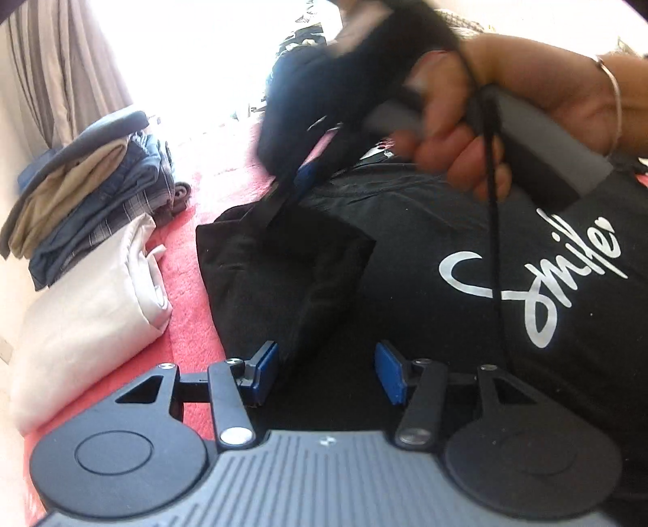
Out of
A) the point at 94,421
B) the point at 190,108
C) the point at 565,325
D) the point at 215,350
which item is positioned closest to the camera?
the point at 94,421

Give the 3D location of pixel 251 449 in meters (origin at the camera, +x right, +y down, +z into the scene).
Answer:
(-0.016, 0.037, 0.055)

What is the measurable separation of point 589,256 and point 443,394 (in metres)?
0.195

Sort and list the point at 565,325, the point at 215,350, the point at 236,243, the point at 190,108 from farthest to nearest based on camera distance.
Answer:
the point at 190,108
the point at 236,243
the point at 215,350
the point at 565,325

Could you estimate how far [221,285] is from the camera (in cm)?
21.7

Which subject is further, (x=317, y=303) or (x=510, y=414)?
(x=317, y=303)

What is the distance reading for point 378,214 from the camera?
252 mm

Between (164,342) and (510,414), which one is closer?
(510,414)

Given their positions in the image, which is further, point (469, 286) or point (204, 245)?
point (204, 245)

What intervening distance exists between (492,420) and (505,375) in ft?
0.098

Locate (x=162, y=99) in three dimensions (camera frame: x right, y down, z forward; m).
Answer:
(-1.193, -1.258, 1.661)

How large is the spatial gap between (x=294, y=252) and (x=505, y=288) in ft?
0.485

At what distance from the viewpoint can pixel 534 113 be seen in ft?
0.299

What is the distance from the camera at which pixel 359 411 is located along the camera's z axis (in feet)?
0.456

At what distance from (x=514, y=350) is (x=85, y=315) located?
0.301 m

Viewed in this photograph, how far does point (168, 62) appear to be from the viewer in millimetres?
1517

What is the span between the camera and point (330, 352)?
16.7 centimetres

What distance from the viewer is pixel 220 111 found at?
2062 mm

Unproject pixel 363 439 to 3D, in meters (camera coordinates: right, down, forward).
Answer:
(0.008, 0.036, 0.059)

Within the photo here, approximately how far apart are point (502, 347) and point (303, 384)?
112mm

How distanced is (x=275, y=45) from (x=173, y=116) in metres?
0.888

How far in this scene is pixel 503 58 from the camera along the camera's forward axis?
8.3 cm

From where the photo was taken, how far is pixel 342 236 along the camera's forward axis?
20.9 cm
